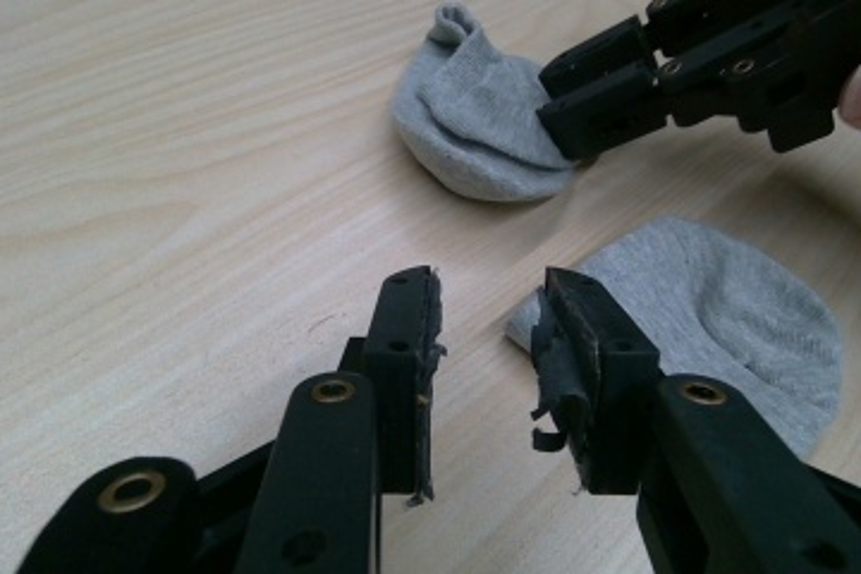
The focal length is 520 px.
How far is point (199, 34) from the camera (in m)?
0.214
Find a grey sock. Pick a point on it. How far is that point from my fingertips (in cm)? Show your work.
Where the fingertips would meet: at (489, 321), depth ≈ 11.4 cm
Grey sock: at (735, 321), depth ≈ 16.5 cm
Forward = object depth − fingertip depth = 16.5 − 11.4 = 5.1 cm
Right of the fingertips ≈ 8.3 cm
Down from the fingertips ≈ 0.3 cm
Distance = √(forward² + right² + down²) = √(5.1² + 8.3² + 0.3²) = 9.7 cm
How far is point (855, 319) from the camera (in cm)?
19.1
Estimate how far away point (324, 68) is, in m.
0.216
